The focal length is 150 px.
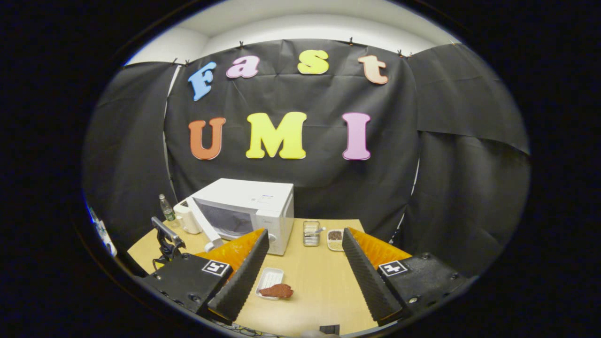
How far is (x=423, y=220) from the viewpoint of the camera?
0.629 metres

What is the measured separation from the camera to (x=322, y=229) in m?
0.529

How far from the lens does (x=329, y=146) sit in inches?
31.56

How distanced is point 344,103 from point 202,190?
898mm

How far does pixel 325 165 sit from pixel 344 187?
18.5 cm

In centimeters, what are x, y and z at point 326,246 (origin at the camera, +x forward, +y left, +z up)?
(55.5, -10.2, -35.6)

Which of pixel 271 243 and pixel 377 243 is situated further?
pixel 271 243

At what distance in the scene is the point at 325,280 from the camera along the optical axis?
373 millimetres

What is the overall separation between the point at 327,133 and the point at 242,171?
0.567m

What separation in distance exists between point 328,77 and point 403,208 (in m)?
1.070

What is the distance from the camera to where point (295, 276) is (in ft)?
1.287

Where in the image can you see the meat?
[277, 291]

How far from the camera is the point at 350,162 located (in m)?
0.809

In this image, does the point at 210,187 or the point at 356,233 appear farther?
the point at 210,187

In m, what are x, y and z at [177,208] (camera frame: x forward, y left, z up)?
(0.539, 0.632, -0.206)

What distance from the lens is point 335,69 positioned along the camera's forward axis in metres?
0.693

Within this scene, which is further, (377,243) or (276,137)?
(276,137)

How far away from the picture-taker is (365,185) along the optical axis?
828 millimetres
